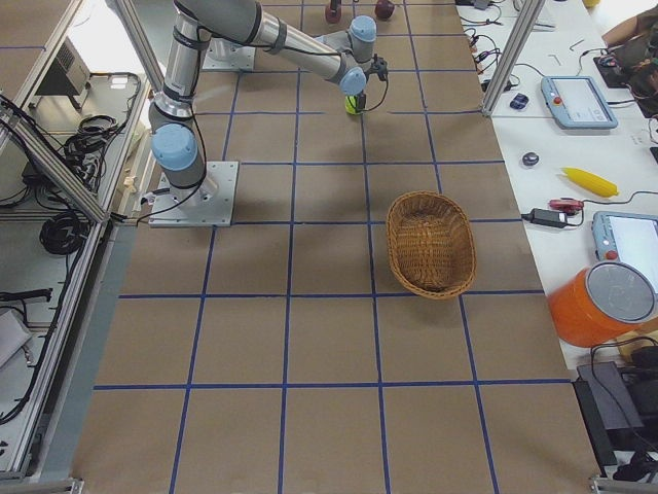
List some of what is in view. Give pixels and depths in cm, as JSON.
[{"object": "red small tool", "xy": [562, 205], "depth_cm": 128.2}, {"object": "yellow toy corn", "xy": [587, 180], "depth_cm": 130.6}, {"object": "wicker basket", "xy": [437, 260], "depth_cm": 109.4}, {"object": "grey computer mouse", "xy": [531, 157], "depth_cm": 138.9}, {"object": "orange bucket with lid", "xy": [590, 304], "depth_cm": 92.0}, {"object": "aluminium frame post", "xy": [487, 108], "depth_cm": 137.7}]
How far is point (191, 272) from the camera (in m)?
1.101
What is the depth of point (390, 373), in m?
0.955
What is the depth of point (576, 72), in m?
1.633
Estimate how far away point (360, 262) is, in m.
1.111
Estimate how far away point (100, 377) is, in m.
0.955
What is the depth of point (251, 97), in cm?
146.3
